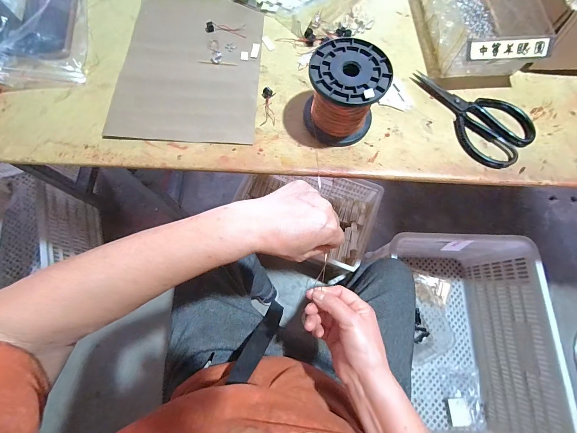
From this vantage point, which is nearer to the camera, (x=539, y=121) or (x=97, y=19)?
(x=539, y=121)

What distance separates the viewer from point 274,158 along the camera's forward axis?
0.383 meters

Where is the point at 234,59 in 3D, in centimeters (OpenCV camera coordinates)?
(-8.4, -24.6, 43.7)

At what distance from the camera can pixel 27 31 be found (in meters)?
0.424

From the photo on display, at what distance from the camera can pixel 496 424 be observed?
2.957 feet

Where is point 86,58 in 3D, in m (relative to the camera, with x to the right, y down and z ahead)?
(-0.312, -0.243, 0.431)

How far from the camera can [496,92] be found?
430mm

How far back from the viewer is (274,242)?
271 millimetres

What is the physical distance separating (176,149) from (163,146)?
19mm

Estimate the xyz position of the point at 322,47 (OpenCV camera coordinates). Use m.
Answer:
(0.041, -0.205, 0.339)

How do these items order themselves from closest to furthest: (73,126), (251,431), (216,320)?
(251,431) → (73,126) → (216,320)

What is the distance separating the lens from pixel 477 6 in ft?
1.553

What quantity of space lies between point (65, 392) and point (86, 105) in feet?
3.087

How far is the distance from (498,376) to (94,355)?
1.331 m

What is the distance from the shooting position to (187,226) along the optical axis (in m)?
0.262

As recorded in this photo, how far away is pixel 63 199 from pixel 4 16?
65.4 centimetres

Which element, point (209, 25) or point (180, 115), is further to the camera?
point (209, 25)

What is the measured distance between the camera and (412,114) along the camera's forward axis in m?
0.411

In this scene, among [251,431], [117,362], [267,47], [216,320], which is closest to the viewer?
[251,431]

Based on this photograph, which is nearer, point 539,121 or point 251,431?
point 251,431

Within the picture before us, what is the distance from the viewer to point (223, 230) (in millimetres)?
257

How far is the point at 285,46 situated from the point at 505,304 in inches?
39.17

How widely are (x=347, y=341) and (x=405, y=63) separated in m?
0.421
